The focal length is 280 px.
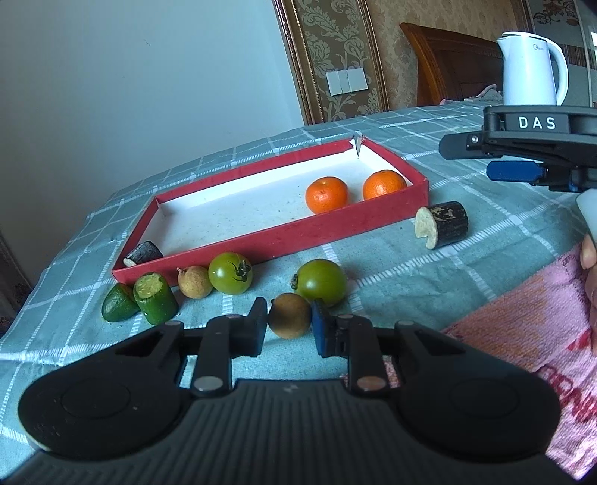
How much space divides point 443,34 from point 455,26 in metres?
0.27

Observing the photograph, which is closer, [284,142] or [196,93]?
[284,142]

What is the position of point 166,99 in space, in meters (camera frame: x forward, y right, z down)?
(0.749, -0.395, -0.437)

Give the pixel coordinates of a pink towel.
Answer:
(522, 335)

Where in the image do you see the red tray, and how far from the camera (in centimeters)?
(280,235), 22.8 centimeters

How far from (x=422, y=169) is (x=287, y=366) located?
12.00 inches

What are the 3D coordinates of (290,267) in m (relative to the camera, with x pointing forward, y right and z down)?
(0.231, 0.001, 0.026)

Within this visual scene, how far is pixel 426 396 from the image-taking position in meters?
0.05

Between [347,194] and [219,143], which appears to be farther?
[219,143]

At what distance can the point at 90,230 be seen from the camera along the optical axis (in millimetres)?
459

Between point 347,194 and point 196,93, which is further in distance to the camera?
point 196,93

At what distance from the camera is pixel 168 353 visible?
7.4 centimetres

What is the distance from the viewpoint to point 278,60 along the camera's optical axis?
0.82 m

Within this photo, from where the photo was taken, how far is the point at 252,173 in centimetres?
38.9

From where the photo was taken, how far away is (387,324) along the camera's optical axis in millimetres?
157

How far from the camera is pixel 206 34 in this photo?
69.8 cm

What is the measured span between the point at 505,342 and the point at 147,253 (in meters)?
0.29

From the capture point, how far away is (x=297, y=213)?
0.30 meters

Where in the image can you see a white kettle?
(530,71)

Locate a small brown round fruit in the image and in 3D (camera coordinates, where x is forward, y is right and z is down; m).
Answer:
(289,315), at (0.155, 0.000, 0.045)

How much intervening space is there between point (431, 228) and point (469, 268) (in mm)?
43
